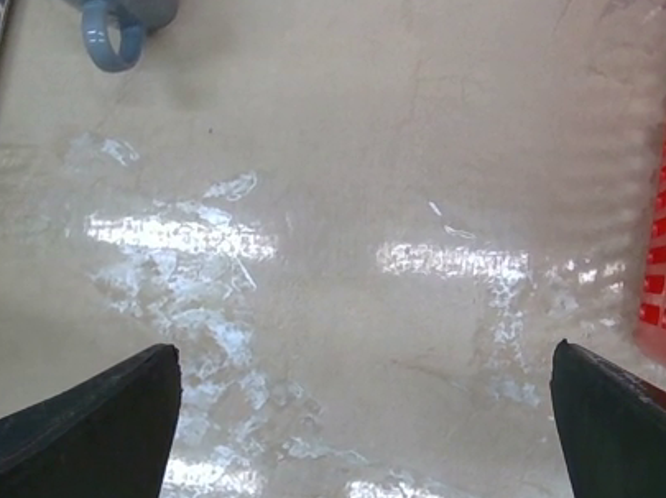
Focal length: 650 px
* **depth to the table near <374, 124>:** 0.38 m
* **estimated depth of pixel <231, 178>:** 0.39 m
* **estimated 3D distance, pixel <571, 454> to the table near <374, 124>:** 0.27 m
